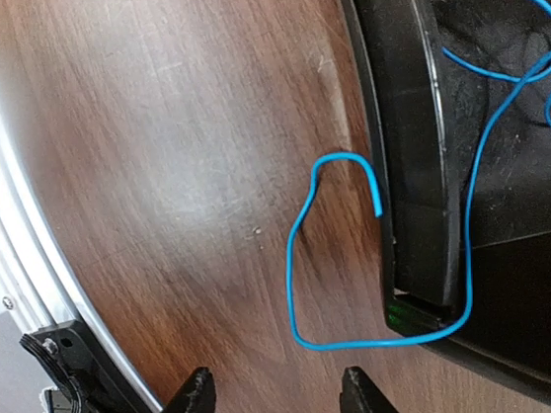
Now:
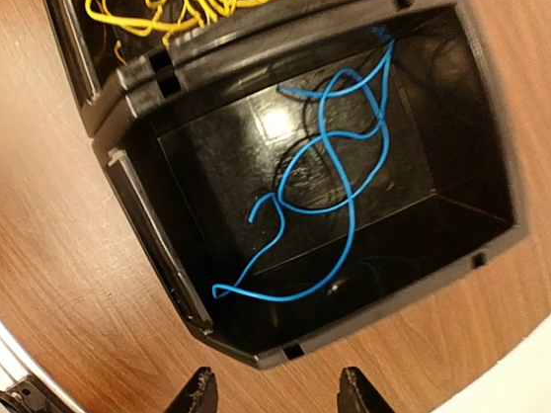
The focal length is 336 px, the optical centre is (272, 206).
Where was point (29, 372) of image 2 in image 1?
[77, 317]
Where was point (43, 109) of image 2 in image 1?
out of view
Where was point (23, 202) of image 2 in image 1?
[145, 56]
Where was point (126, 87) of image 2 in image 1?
out of view
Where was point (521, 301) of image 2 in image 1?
out of view
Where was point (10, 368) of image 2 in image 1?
[51, 303]
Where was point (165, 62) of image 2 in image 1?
moved
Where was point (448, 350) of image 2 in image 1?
out of view
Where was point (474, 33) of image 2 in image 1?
out of view
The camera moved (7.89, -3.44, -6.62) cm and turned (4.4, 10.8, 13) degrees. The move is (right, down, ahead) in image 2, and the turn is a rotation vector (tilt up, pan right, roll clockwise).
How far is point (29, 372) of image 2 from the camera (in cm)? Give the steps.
Match in image 1: (77, 317)
Lens distortion: too large to triangulate
Depth by eye ≈ 20.8 cm
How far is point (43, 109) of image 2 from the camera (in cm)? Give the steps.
Match in image 1: out of view, so can't triangulate
Depth by eye ≈ 17.0 cm
